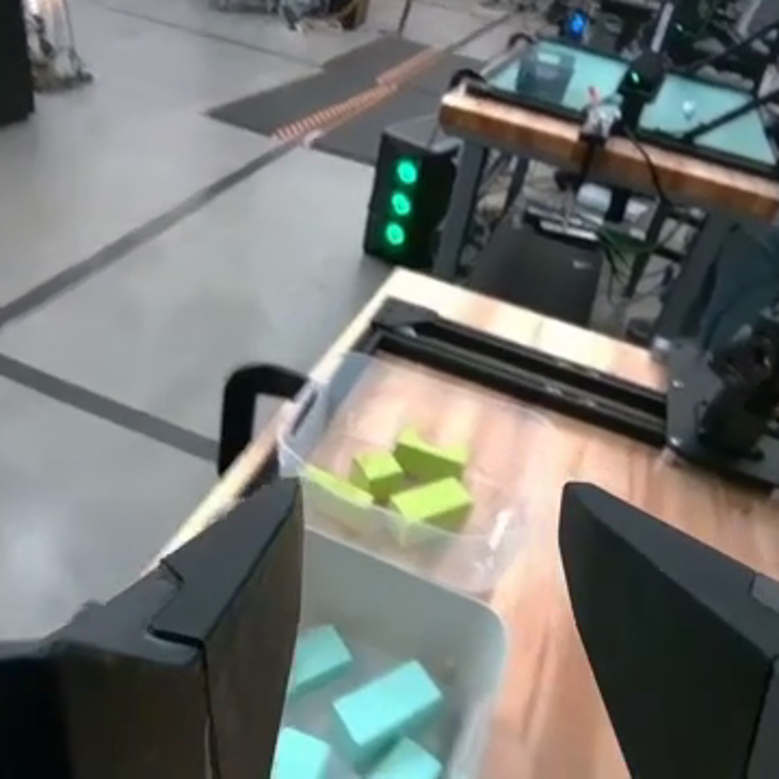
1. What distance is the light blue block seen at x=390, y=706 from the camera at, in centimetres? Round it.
40
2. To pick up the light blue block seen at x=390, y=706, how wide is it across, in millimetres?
33
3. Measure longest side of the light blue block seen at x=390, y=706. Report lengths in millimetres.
63
